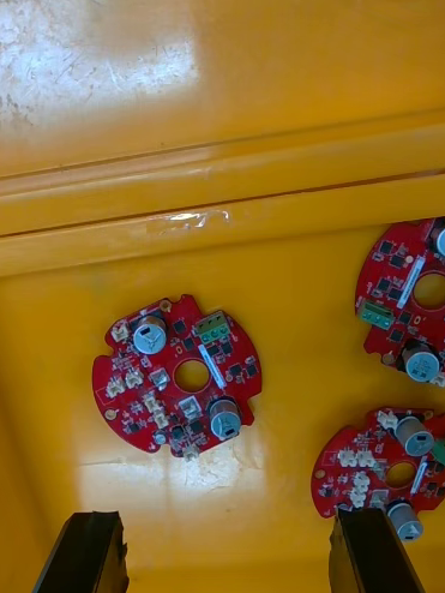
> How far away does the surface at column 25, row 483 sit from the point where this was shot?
Roughly 0.291 m.
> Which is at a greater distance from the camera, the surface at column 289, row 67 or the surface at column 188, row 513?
The surface at column 188, row 513.
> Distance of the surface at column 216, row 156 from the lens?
Roughly 0.177 m.
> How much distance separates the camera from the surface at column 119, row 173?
Roughly 0.186 m.
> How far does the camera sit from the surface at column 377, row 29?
Roughly 0.206 m.
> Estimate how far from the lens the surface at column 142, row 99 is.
Roughly 0.221 m.
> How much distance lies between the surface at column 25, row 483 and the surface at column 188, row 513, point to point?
Roughly 0.103 m.
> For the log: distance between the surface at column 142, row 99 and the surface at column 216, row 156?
Roughly 0.068 m.
